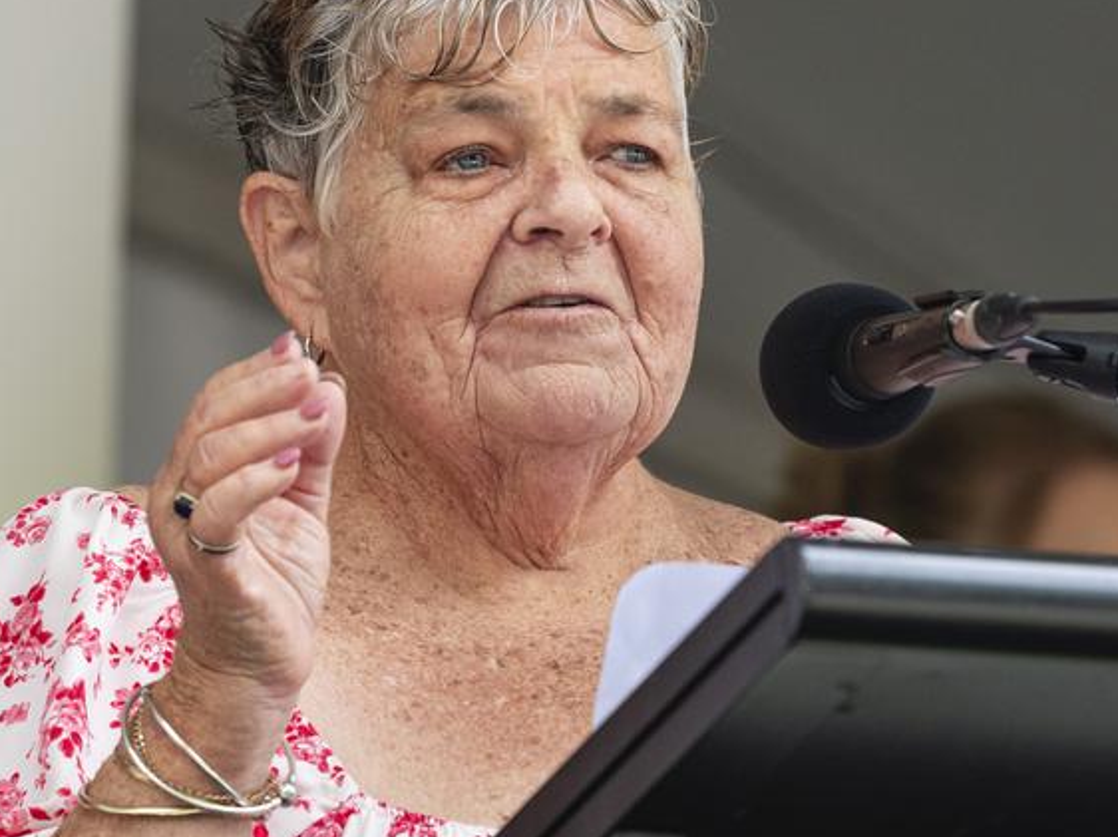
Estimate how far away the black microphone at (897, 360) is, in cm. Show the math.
Opposite edges: (762, 339), (1009, 358)
Actual size parallel to the image plane ≈ 9.7 cm
Apparent size = √((1009 - 762)² + (358 - 339)²) = 248 px
Focal length ≈ 7610 px
Depth = focal length × actual size / apparent size = 7610 × 9.7 / 248 = 297.6 cm
